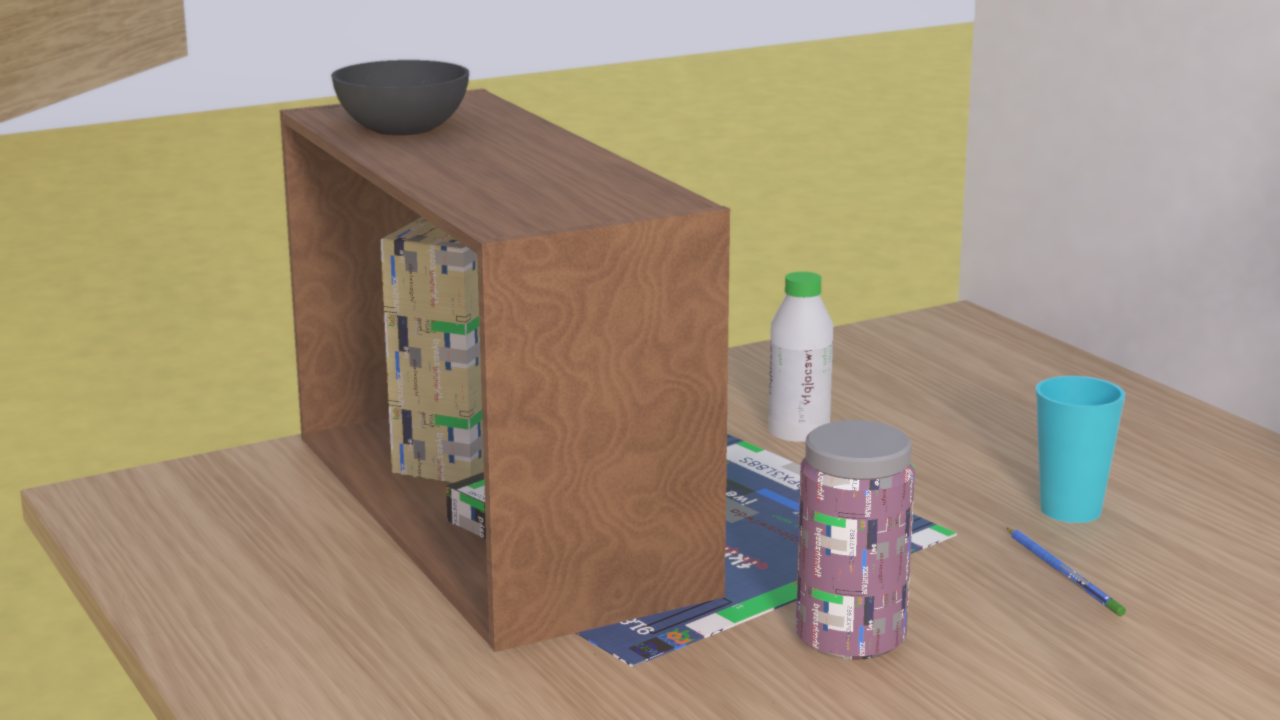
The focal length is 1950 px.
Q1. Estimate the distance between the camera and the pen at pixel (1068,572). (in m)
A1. 1.38 m

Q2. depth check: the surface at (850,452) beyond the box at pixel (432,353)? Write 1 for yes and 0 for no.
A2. 0

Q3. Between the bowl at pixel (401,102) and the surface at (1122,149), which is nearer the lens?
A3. The bowl at pixel (401,102)

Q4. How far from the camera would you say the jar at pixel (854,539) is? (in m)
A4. 1.24 m

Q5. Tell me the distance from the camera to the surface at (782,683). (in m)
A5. 1.24 m

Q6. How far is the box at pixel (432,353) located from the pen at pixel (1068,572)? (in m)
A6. 0.50 m

